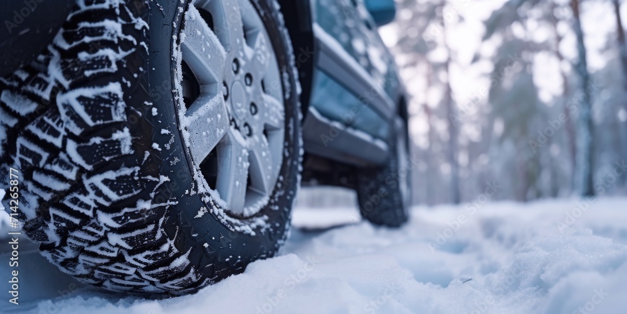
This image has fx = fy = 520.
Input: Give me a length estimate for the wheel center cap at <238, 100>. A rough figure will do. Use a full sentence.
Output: Physically, the wheel center cap at <238, 100> is about 8 cm in length.
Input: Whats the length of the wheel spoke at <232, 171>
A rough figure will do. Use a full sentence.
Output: Measured end to end, the wheel spoke at <232, 171> is approximately 17 cm.
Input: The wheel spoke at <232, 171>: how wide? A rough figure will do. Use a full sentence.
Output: The estimated width of the wheel spoke at <232, 171> is 6 cm.
